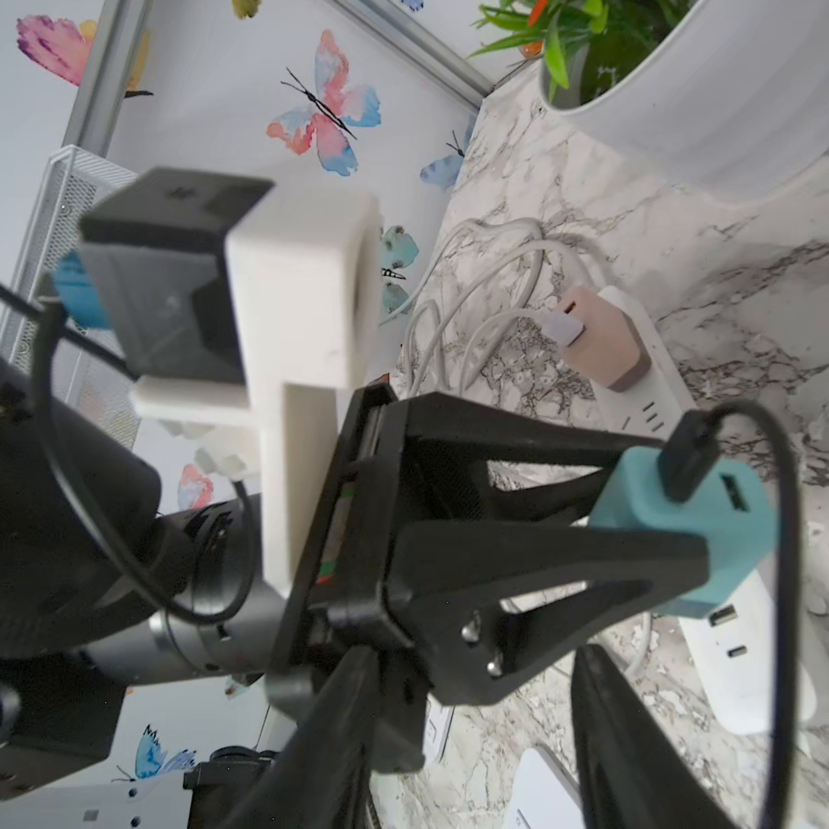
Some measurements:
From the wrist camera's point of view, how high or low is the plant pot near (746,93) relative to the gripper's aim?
Up by 11.1 centimeters.
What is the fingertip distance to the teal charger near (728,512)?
7.1 centimeters.
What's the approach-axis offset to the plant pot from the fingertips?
16.0 centimeters.
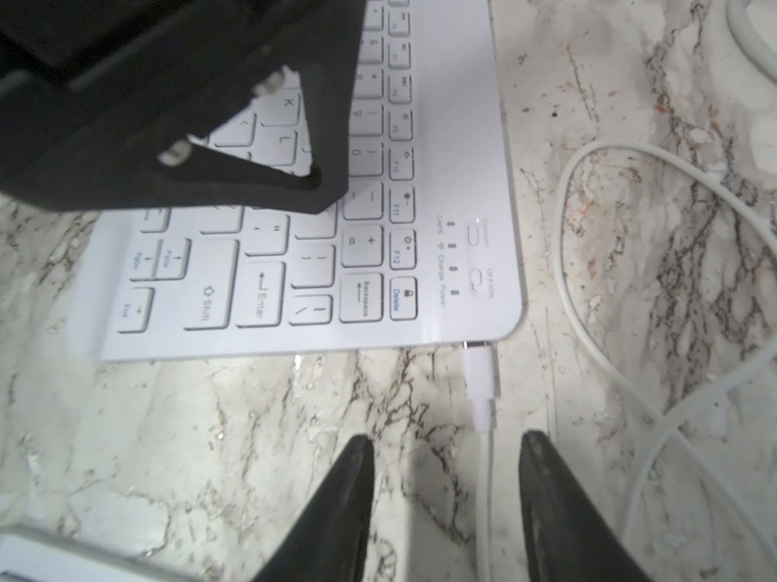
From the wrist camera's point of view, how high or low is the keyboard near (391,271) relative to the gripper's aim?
Up by 1.8 centimeters.
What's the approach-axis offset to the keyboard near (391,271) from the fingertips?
5.5 centimeters.
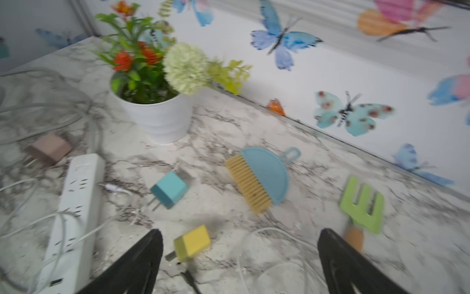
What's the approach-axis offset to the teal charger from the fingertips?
14.6 centimeters.
